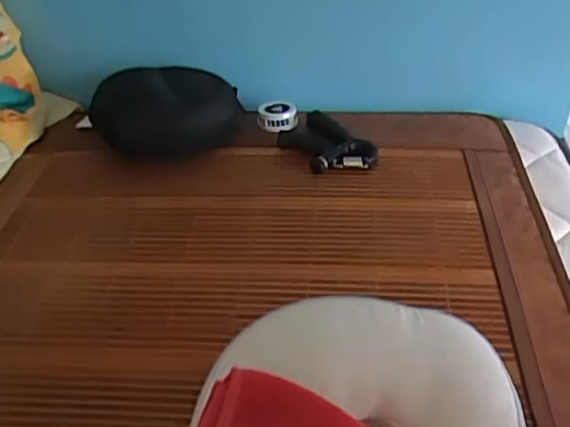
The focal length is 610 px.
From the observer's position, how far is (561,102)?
0.962 m

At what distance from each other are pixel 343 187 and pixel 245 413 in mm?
456

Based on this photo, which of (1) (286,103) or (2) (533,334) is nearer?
(2) (533,334)

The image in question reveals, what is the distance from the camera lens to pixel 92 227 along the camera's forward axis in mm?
776

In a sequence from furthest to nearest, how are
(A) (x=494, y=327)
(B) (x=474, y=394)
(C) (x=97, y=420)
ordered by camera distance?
(A) (x=494, y=327), (C) (x=97, y=420), (B) (x=474, y=394)

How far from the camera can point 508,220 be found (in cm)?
74.0

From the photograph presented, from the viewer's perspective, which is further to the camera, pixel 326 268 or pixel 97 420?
pixel 326 268

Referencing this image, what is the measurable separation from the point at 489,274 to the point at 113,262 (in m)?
0.435

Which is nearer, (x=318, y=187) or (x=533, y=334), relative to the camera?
(x=533, y=334)

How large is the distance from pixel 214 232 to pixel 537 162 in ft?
1.522

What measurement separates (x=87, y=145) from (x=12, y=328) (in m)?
0.365

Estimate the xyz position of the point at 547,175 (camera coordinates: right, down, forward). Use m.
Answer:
(0.358, -0.052, 0.828)

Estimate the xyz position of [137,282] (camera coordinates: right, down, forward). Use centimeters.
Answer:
(-17.0, 7.9, 69.7)

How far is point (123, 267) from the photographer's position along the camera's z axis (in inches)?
28.24

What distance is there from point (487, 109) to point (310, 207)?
0.379 m

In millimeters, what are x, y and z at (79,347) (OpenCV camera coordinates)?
(-215, 140, 633)

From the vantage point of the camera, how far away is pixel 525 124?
3.163ft

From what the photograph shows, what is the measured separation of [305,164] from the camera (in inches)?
33.21

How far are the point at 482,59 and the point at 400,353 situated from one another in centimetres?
56.4

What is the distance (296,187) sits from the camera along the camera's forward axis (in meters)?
0.817

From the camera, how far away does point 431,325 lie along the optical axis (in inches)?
19.28

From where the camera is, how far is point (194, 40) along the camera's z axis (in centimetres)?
84.6

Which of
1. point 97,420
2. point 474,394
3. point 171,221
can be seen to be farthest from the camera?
point 171,221
